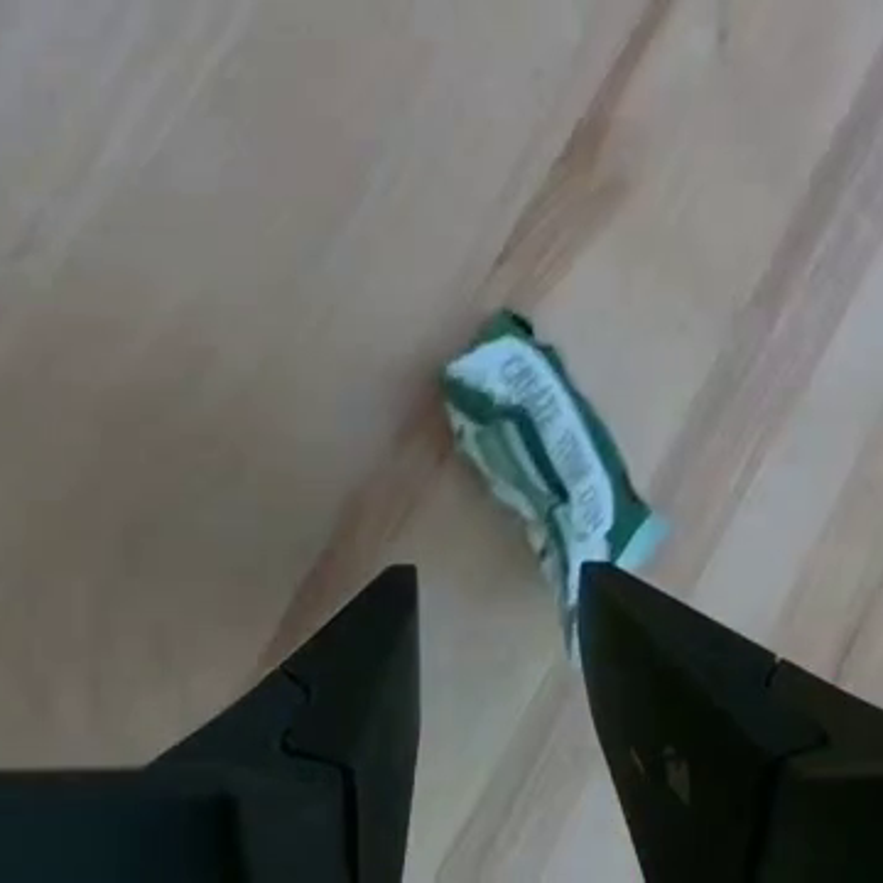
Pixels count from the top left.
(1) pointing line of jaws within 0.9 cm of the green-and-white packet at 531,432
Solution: No.
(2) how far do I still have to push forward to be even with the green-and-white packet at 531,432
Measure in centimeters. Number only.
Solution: 1.2
